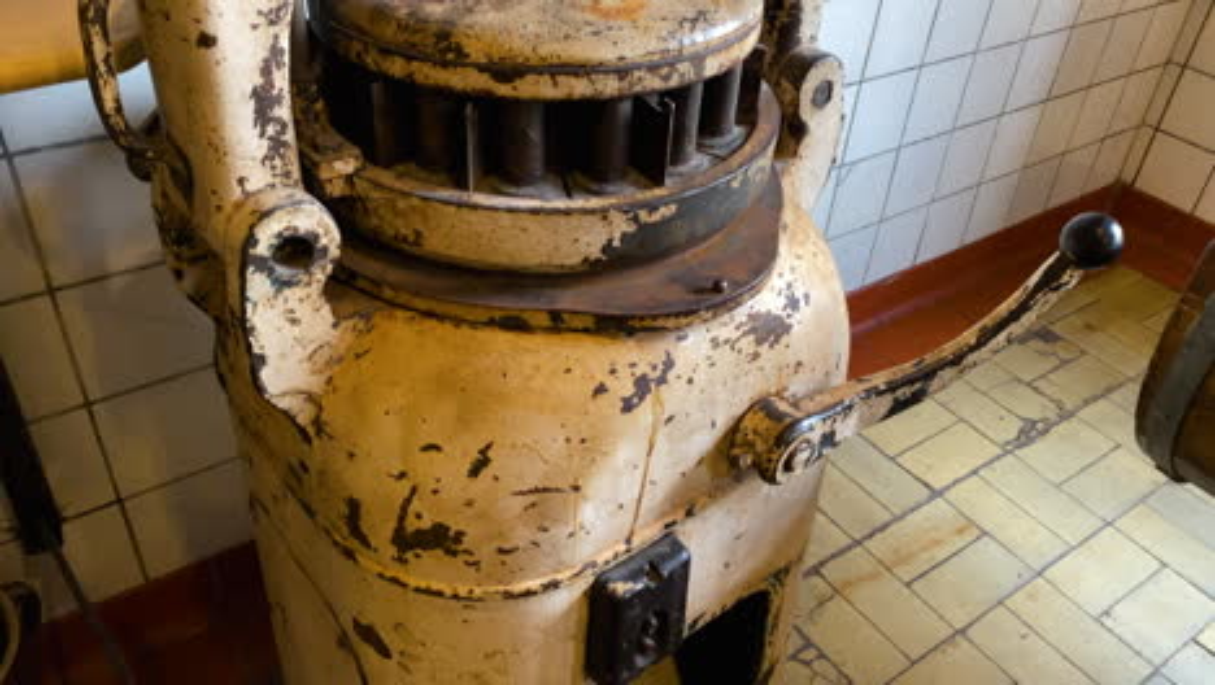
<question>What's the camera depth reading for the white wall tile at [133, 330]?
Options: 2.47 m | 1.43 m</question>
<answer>1.43 m</answer>
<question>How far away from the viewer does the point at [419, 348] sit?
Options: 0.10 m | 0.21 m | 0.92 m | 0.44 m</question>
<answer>0.92 m</answer>
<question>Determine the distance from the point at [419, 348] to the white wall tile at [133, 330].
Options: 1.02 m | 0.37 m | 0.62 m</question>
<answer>0.62 m</answer>
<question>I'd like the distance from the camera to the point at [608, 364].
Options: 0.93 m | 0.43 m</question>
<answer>0.93 m</answer>
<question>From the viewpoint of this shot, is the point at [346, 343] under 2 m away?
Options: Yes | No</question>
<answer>Yes</answer>
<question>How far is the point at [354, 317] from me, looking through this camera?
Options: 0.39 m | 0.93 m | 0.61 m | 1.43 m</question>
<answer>0.93 m</answer>
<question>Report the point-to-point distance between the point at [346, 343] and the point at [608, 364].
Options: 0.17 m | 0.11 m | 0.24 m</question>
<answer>0.17 m</answer>
